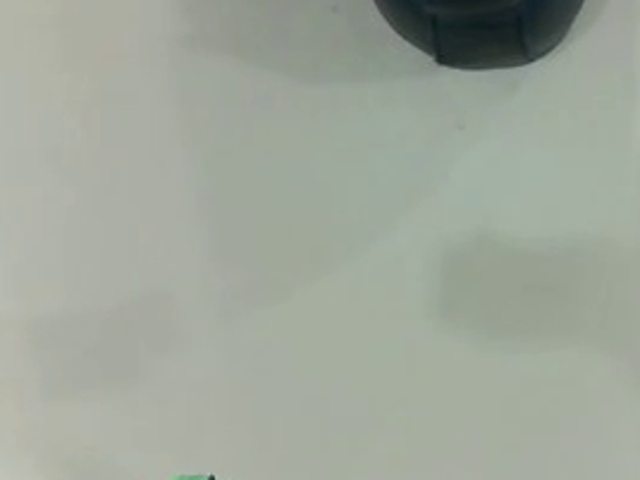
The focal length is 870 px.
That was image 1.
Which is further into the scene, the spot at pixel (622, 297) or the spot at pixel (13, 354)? The spot at pixel (13, 354).
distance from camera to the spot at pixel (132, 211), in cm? Around 35.0 cm.
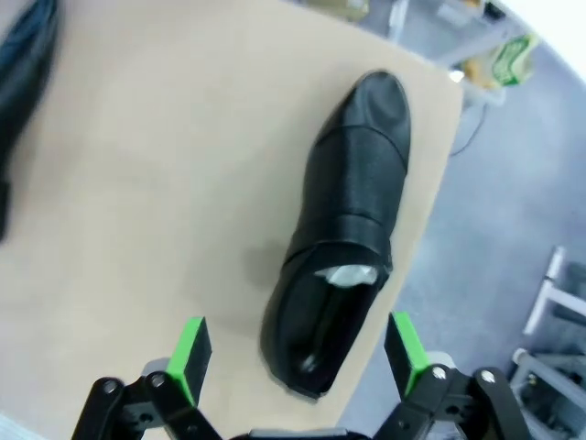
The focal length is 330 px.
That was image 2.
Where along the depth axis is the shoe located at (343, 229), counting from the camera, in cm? Around 21.5 cm.
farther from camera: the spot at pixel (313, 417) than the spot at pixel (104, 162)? Yes.
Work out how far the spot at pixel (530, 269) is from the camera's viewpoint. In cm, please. Around 141.7 cm.
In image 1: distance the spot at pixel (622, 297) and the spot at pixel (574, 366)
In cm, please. Around 3.2 cm.
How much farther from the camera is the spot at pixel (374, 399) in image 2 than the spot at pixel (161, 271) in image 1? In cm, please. 103.3 cm.
